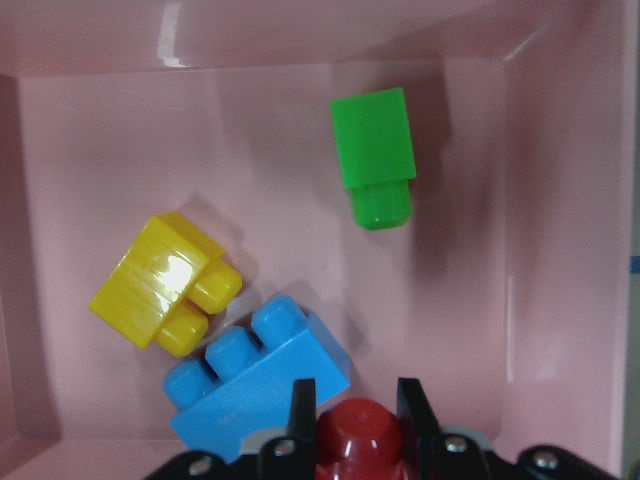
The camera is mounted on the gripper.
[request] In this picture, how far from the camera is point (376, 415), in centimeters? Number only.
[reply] 14.5
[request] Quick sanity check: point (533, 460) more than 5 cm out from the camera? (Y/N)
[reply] Y
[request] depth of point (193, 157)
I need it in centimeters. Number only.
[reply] 26.5
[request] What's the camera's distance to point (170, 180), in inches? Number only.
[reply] 10.5
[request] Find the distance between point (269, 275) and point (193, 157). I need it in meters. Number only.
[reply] 0.080
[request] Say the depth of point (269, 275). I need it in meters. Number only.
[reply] 0.272
